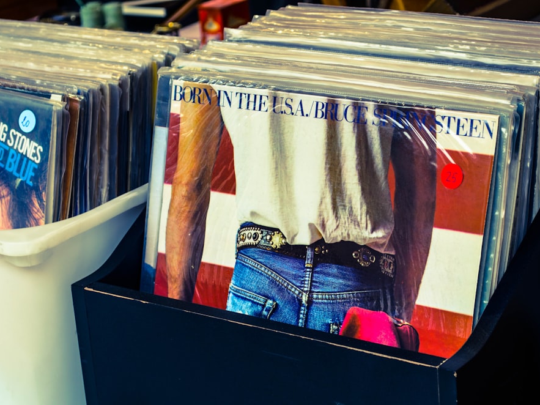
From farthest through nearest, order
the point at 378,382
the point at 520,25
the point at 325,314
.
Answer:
1. the point at 520,25
2. the point at 325,314
3. the point at 378,382

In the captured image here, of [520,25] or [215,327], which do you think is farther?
[520,25]

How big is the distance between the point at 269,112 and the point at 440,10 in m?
0.83

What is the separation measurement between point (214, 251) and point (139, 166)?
191mm

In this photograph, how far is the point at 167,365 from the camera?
2.28 ft

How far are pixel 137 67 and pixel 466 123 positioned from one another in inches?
16.1

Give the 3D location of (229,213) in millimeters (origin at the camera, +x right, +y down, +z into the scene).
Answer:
(-46, 13, 752)

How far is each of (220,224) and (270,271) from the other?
80 millimetres

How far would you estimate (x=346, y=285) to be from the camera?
71cm

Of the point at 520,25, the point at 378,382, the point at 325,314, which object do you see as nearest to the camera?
the point at 378,382

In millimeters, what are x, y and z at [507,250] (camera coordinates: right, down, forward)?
(238, 48, 679)

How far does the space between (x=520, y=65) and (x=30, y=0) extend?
6.66 feet

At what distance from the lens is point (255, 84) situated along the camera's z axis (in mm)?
710

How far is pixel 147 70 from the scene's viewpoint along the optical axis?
0.84m

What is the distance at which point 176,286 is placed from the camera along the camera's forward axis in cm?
77

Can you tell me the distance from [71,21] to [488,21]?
149 centimetres

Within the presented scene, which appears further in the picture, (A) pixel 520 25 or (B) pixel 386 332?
(A) pixel 520 25

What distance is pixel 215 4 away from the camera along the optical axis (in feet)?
5.68

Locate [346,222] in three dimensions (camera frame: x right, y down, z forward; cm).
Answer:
(8, 2, 70)

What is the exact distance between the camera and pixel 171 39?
0.92m

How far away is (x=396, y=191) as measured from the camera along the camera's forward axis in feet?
2.24

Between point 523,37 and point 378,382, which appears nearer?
point 378,382

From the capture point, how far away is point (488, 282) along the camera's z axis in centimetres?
67
